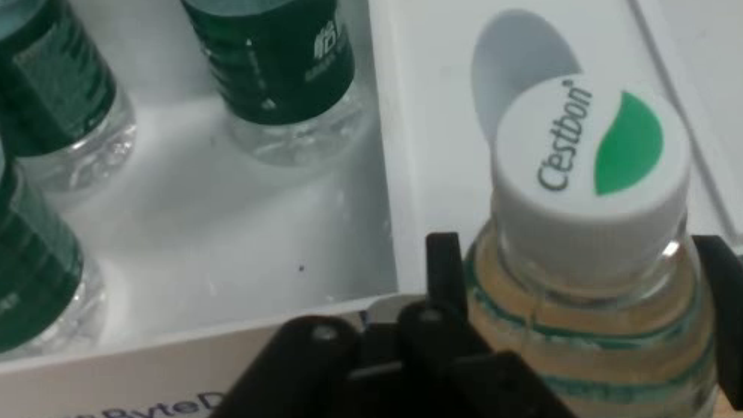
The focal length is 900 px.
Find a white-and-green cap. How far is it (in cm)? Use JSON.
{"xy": [590, 153], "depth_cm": 14.1}
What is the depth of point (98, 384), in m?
0.281
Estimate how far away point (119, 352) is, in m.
0.268
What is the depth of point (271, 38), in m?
0.341
